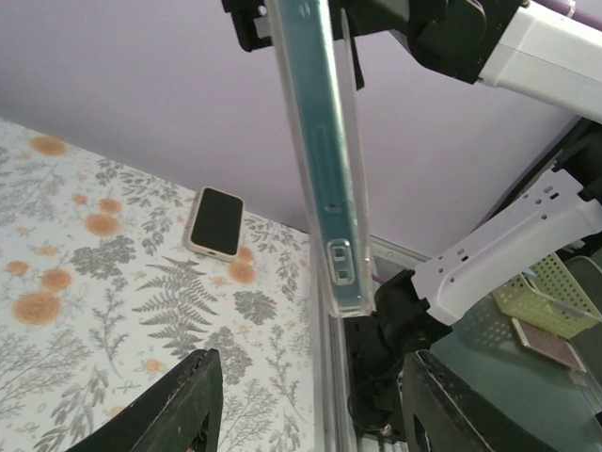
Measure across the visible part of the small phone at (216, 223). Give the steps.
True size: about 7.7 cm
Edge pixels: (191, 216), (240, 230)
Apparent size = sqrt((240 - 191)^2 + (230 - 216)^2) = 51 px
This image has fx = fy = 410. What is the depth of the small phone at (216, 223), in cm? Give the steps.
Depth = focal length * true size / apparent size = 410 * 7.7 / 51 = 61.9 cm
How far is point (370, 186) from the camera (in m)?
0.753
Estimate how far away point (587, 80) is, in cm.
29.5
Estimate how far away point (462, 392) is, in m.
0.070
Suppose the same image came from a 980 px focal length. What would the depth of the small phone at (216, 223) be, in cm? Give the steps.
Depth = focal length * true size / apparent size = 980 * 7.7 / 51 = 148.0 cm
